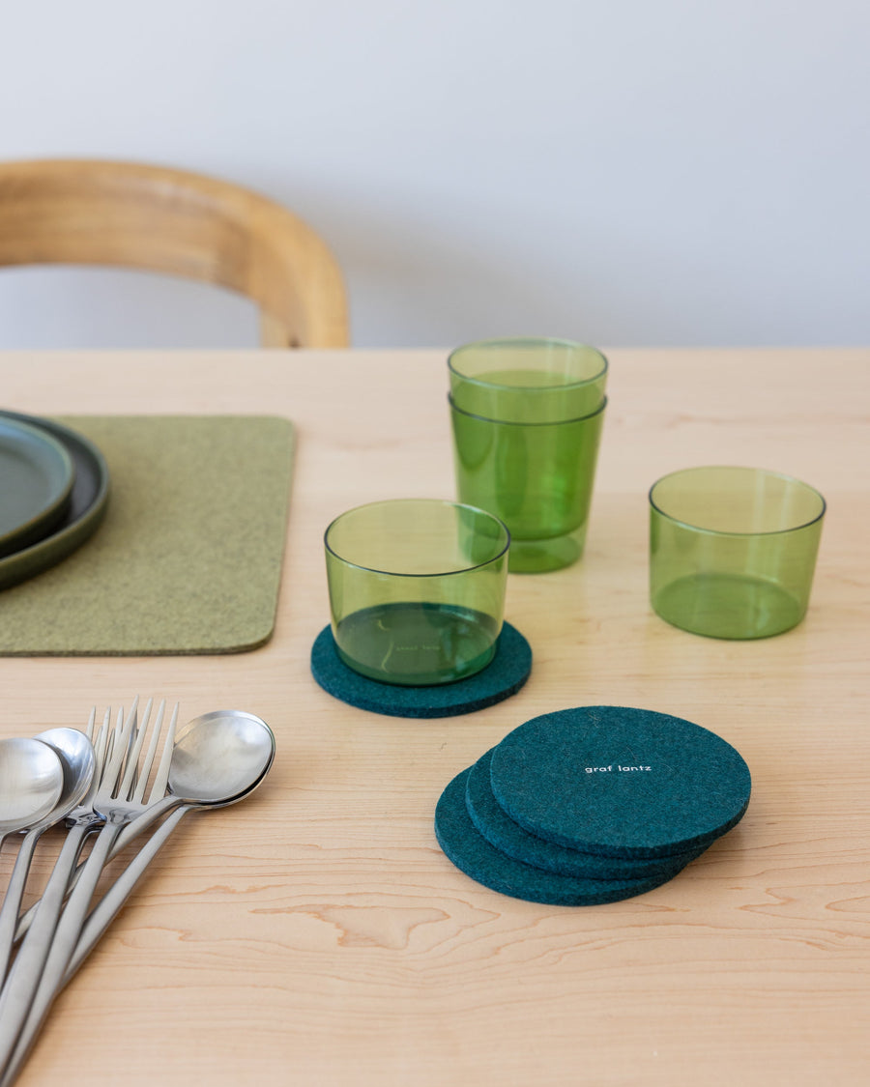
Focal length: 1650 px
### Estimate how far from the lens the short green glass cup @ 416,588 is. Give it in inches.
Along the camera's viewing axis, the short green glass cup @ 416,588 is 28.1 inches out.

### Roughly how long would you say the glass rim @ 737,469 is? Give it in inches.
The span of the glass rim @ 737,469 along its longest direction is 3.3 inches.

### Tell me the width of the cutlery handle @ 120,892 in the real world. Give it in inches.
The breadth of the cutlery handle @ 120,892 is about 0.3 inches.

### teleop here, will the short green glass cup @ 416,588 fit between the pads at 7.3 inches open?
yes

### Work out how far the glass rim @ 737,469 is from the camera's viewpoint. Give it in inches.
The z-distance from the camera to the glass rim @ 737,469 is 31.5 inches.

